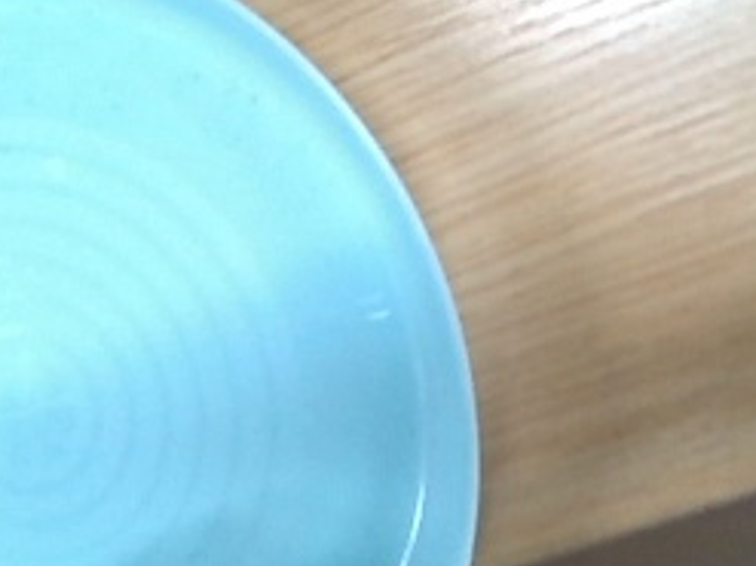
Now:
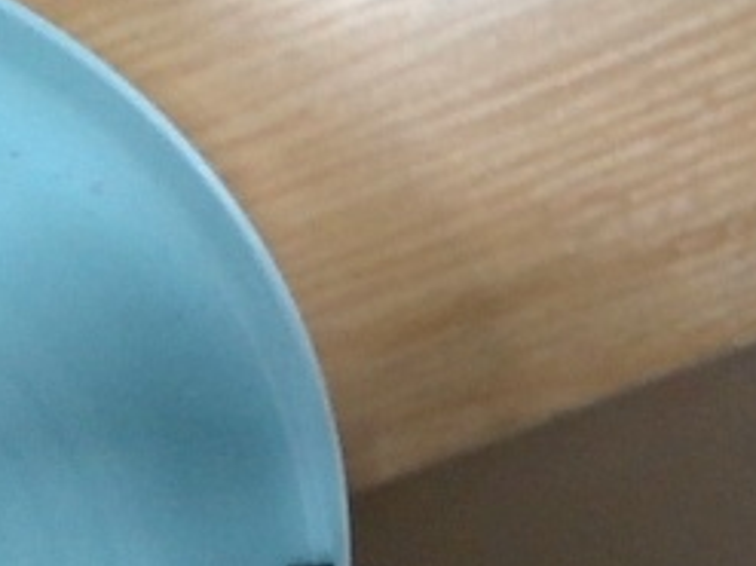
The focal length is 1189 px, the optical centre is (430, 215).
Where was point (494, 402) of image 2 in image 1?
[657, 492]
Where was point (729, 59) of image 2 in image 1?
out of view
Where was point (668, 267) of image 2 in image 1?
out of view
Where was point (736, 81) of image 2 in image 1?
out of view
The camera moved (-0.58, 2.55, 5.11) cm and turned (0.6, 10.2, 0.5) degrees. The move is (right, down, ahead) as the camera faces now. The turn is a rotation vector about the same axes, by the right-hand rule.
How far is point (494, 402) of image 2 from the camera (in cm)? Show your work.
In image 1: (657, 492)
Lens distortion: small
With the camera's turn undone = (657, 492) rotated by (-0.6, -10.2, -0.5) degrees = (445, 499)
Disparity in y = 499 − 402 = 97 px
Pixels from centre = 499 − 215 = 284 px
Depth = (focal length × move down − pixels from centre × move ahead) / disparity = (1189 × 2.55 − 284 × 5.11) / 97 = (3031.95 − 1451.24) / 97 = 1580.71 / 97 = 16.3 cm
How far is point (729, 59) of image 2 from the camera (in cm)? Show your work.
In image 1: out of view, so can't triangulate
Estimated depth ≈ 15.7 cm
